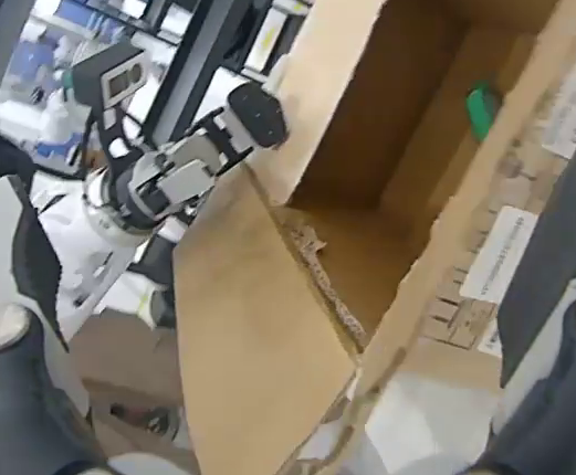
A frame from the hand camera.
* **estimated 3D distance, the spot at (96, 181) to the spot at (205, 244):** 4.2 inches
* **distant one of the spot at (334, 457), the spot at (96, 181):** The spot at (96, 181)
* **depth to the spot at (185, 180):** 17.3 inches
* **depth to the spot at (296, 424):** 11.0 inches
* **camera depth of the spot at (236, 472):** 12.0 inches
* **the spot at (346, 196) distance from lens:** 21.9 inches
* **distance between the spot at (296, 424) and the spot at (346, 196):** 12.1 inches
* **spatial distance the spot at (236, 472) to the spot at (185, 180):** 8.6 inches
